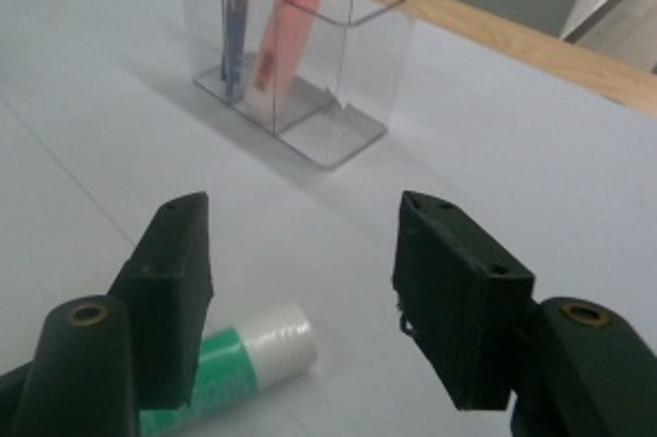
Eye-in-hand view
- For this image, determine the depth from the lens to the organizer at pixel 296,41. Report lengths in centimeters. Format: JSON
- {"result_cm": 23.0}
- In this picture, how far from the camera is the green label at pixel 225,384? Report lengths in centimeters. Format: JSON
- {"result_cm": 16.5}
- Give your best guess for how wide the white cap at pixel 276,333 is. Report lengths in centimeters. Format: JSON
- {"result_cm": 2.5}
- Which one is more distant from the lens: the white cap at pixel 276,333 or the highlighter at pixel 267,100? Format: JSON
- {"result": "highlighter"}
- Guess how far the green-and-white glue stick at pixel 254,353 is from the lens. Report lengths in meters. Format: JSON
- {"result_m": 0.170}
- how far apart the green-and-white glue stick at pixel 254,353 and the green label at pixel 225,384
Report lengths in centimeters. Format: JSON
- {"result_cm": 1.4}
